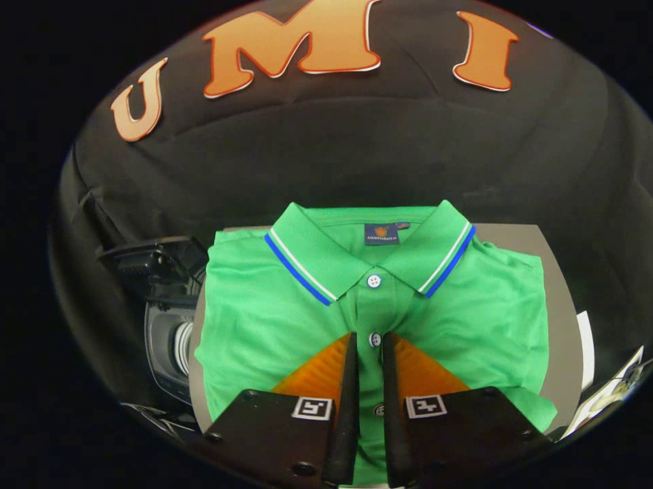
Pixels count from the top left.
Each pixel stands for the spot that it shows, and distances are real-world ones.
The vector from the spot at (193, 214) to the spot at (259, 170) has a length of 0.306 metres.
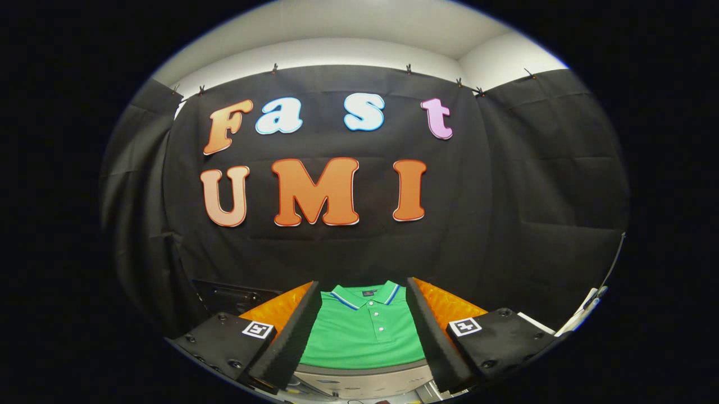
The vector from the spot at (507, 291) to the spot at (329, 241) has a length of 1.090 metres.
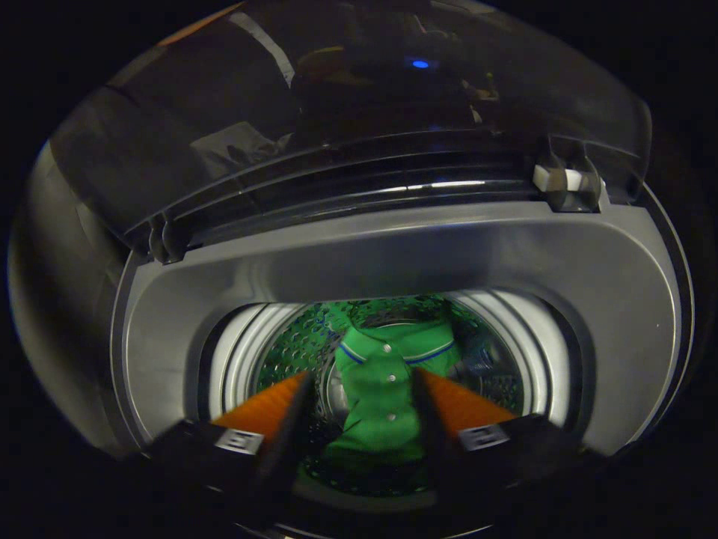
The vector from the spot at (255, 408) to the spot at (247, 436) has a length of 0.033 metres.
